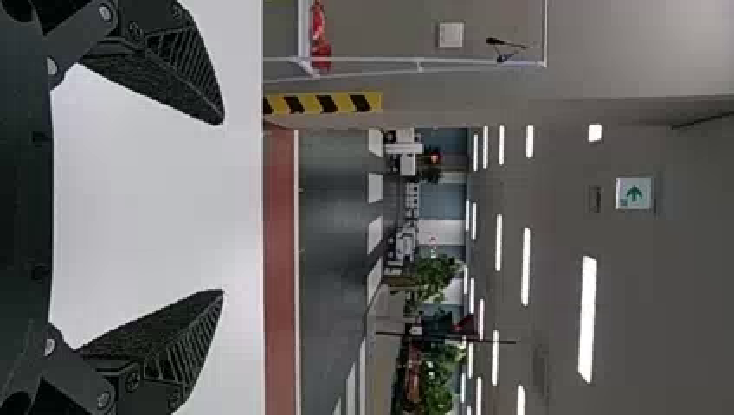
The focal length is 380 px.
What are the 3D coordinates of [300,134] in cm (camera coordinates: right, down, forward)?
(-57.0, -61.5, 320.4)

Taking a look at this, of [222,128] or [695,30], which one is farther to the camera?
[695,30]

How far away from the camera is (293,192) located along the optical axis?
3051mm

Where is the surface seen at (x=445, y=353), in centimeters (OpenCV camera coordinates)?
(264.7, 498.5, 1259.4)

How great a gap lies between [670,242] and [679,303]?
0.40 meters

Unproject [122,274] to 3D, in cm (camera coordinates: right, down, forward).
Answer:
(-21.4, 6.0, 32.4)

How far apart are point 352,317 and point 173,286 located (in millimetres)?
5236

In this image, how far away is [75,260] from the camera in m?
0.28

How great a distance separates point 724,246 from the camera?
2066 millimetres

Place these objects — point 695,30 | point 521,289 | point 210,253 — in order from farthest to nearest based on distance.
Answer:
1. point 521,289
2. point 695,30
3. point 210,253

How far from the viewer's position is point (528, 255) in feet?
19.70

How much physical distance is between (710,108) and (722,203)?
21.99 inches

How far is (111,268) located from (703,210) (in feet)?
9.65

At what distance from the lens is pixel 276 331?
272.6 cm

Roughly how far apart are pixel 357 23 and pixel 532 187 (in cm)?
482.0

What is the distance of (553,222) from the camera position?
4929 millimetres

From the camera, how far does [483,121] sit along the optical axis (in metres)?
2.50

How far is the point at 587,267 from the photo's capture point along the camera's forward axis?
12.335 feet

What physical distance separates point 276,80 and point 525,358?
19.677 ft

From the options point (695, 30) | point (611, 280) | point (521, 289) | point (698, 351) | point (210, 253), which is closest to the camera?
point (210, 253)

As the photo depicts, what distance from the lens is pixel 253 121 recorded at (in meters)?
0.54

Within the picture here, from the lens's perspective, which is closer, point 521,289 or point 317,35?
point 317,35

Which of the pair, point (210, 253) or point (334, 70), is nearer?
point (210, 253)
